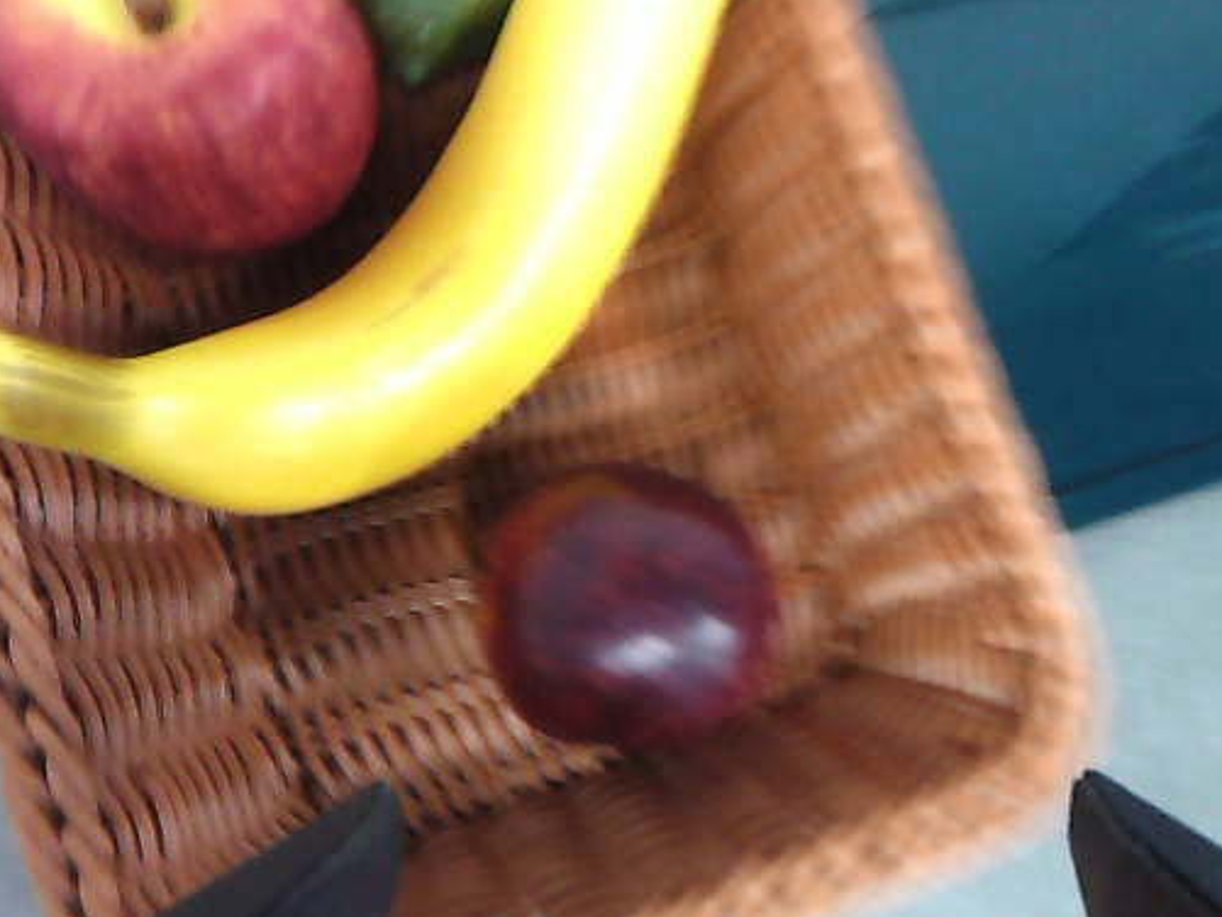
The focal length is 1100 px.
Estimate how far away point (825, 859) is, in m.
0.21
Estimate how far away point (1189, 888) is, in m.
0.09
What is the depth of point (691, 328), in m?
0.28
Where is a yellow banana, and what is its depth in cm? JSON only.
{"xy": [432, 276], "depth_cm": 22.3}
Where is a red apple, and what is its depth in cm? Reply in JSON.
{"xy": [174, 81], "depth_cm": 19.6}
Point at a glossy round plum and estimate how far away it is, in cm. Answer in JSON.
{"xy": [628, 606], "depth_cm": 19.9}
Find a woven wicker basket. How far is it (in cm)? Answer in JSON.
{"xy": [918, 445], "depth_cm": 24.2}
